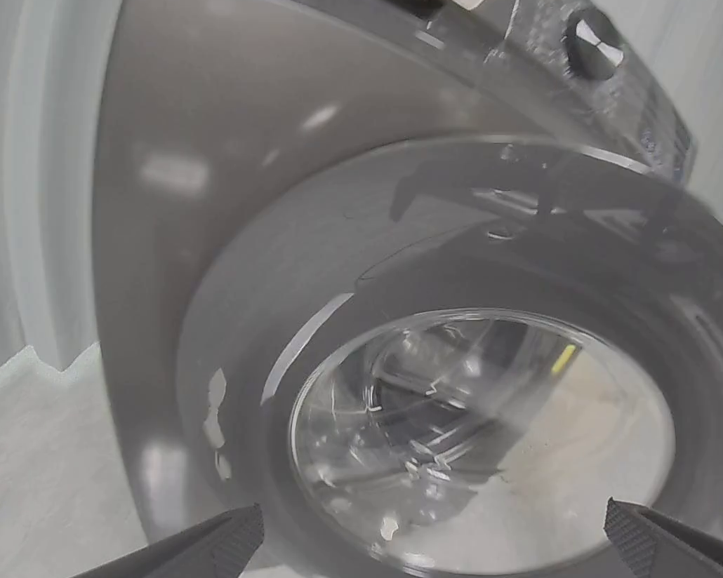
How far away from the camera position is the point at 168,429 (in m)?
0.294

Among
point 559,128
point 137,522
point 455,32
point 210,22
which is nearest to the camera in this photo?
point 210,22

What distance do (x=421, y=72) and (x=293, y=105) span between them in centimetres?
8.2

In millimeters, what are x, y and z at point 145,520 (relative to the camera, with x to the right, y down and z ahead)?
(-259, 255, 346)

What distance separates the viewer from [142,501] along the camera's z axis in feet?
1.081

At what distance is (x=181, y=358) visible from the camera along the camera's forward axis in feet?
0.795

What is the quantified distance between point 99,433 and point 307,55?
0.795 m

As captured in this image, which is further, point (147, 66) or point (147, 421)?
point (147, 421)

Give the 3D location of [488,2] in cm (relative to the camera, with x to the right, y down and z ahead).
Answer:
(7.2, -18.5, 19.1)

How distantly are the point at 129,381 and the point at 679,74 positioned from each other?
169.6 cm

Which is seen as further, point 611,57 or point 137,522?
point 137,522

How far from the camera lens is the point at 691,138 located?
0.331 m

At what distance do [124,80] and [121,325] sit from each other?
155 mm

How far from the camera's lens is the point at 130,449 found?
291 millimetres

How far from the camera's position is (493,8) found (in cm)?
19.3

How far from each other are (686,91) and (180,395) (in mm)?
1742

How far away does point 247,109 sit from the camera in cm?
19.8

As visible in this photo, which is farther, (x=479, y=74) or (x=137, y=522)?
(x=137, y=522)

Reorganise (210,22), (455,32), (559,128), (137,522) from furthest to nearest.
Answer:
(137,522)
(559,128)
(455,32)
(210,22)

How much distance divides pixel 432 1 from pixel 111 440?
0.850 meters

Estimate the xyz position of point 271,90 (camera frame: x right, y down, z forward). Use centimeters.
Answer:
(-5.3, -11.2, 19.7)

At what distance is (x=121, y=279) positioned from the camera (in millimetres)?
222

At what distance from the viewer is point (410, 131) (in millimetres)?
235
